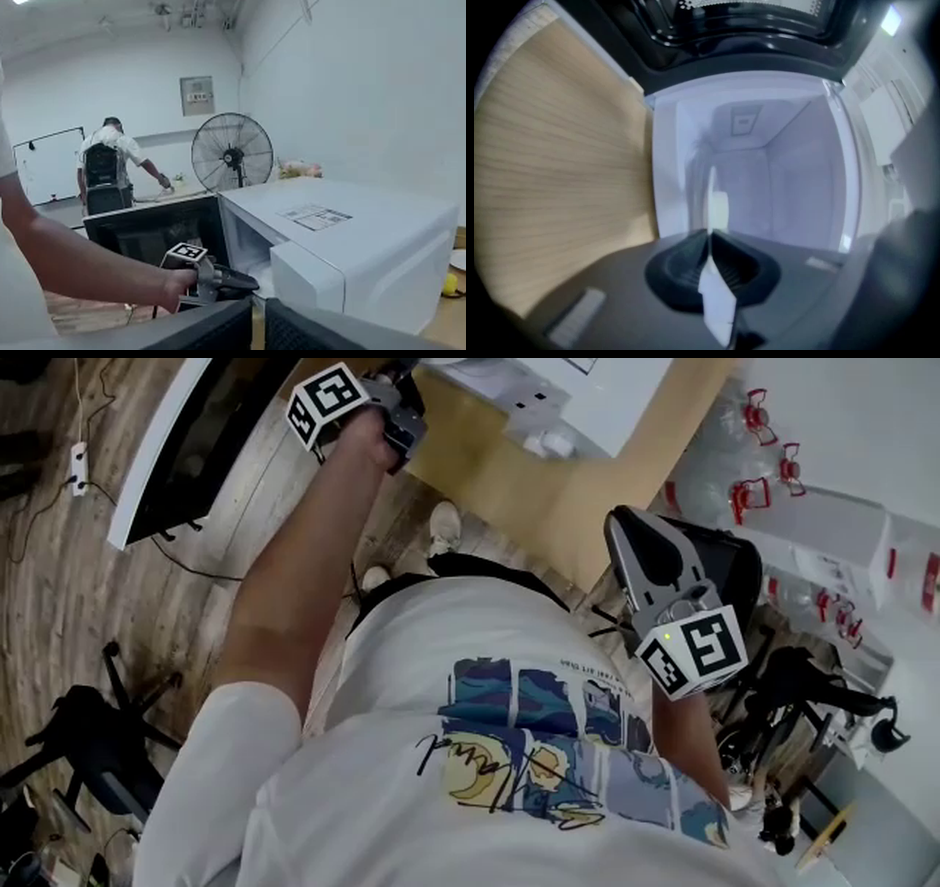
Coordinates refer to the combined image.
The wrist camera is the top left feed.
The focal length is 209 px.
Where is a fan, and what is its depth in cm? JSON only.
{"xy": [232, 148], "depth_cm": 182.6}
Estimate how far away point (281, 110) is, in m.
1.95
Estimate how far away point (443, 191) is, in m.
0.74
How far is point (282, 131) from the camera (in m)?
2.01
